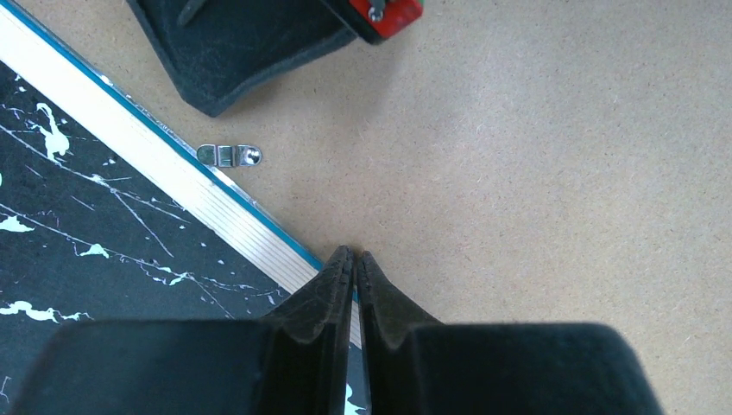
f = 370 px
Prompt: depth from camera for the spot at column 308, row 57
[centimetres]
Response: roughly 8.5 centimetres

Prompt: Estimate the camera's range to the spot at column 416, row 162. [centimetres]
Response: roughly 14.4 centimetres

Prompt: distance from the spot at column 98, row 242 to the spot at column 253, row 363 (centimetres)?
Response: roughly 15.9 centimetres

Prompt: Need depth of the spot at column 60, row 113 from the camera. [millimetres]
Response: roughly 144 millimetres

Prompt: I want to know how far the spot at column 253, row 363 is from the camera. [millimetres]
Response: roughly 34 millimetres

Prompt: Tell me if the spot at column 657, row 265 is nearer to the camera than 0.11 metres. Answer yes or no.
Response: no

